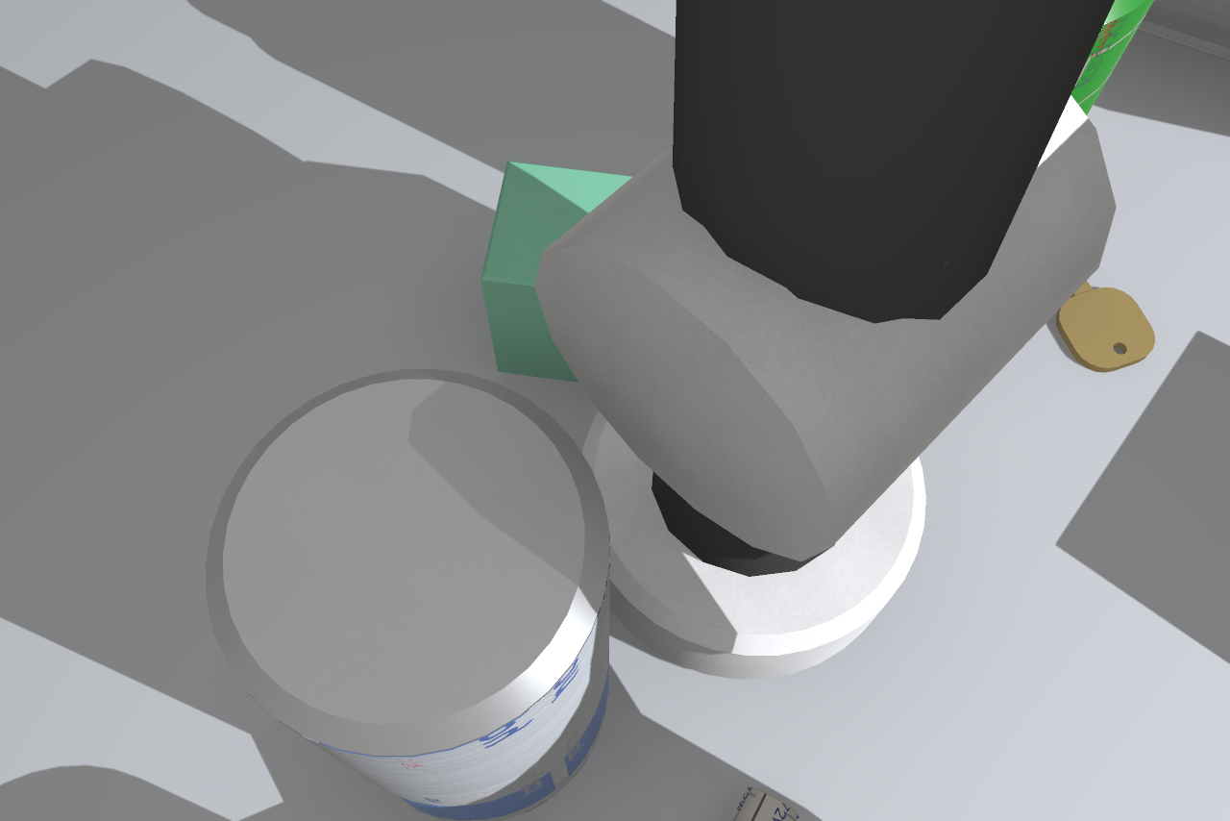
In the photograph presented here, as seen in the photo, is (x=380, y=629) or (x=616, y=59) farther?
(x=616, y=59)

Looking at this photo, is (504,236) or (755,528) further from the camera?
(504,236)

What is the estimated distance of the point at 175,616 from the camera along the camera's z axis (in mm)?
301

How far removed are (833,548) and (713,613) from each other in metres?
0.034

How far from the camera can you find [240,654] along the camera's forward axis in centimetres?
17.6

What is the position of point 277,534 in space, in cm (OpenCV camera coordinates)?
(-5.4, 2.0, 18.3)

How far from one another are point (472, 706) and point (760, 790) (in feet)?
0.404

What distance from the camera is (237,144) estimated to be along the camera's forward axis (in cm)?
36.6

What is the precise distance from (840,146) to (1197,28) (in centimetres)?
30.9

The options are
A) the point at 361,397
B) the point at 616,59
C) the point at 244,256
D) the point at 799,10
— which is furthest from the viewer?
the point at 616,59

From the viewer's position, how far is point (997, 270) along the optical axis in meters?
0.172

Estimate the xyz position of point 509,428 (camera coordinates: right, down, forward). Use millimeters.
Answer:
(-18, 3, 191)

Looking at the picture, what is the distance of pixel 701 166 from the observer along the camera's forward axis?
15.1 centimetres

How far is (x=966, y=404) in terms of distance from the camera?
0.606 feet

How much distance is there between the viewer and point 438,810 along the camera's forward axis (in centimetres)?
25.0

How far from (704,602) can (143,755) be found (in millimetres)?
147

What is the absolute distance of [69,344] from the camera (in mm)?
335
